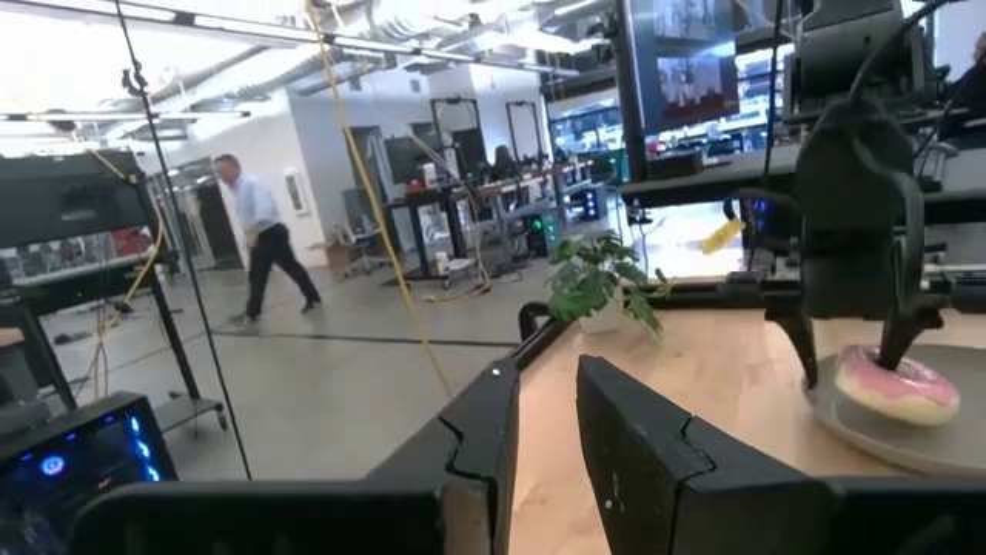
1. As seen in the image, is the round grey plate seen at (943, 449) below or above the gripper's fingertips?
below
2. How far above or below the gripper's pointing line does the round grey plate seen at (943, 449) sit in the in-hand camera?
down by 7.2 in
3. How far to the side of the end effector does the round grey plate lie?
right by 12.4 in
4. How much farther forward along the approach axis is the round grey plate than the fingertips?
8.0 in
